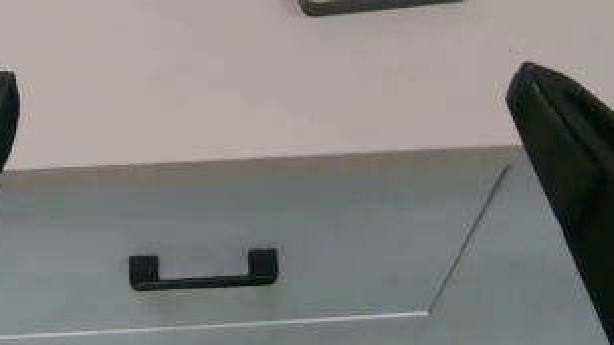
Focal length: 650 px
Between the spot at column 482, row 252 and the spot at column 444, row 183, the one more in the foreground is the spot at column 444, row 183.
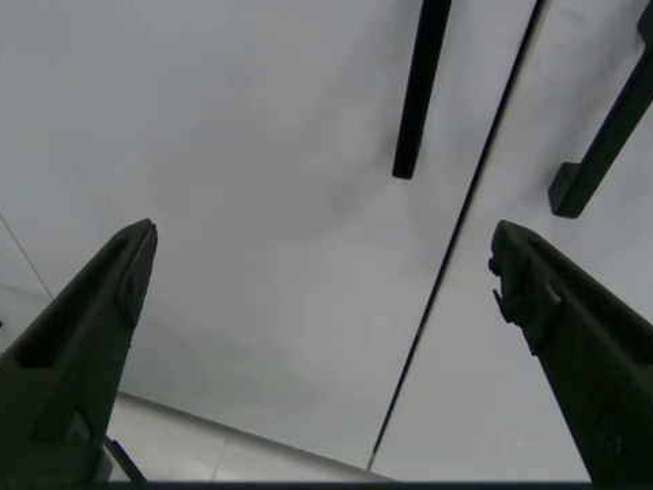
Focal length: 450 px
Between the spot at column 74, row 346 and the spot at column 487, row 214, the one more in the foreground is the spot at column 74, row 346.
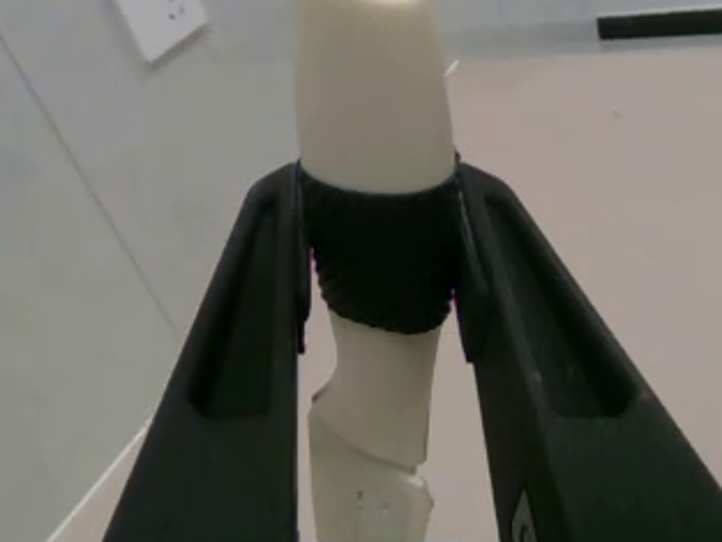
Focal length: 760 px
Between the spot at column 709, row 319 and the spot at column 677, row 201, the one more in the foreground is the spot at column 709, row 319.
